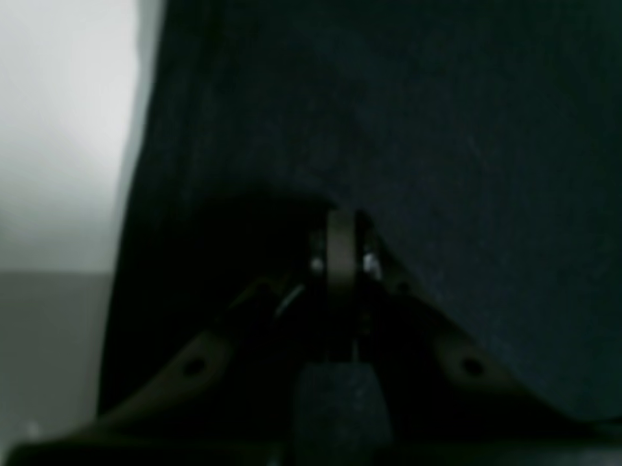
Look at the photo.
- Distance from camera to the black cloth located at (497, 162): does it exceed 0.3 m?
A: No B: Yes
- A: No
- Where along the depth axis is pixel (11, 355), counting from the camera?
A: 0.112 m B: 0.062 m
- A: 0.112 m
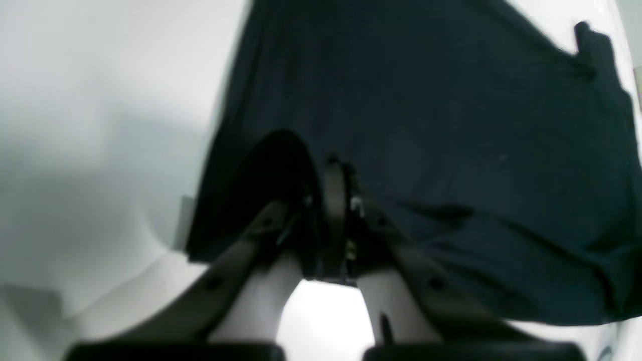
- Distance from camera to pixel (64, 203): does it exceed 0.19 m?
A: Yes B: No
- B: No
- Where along the depth axis is the T-shirt located at (426, 126), counting from the camera?
A: 0.222 m B: 0.428 m
- A: 0.222 m
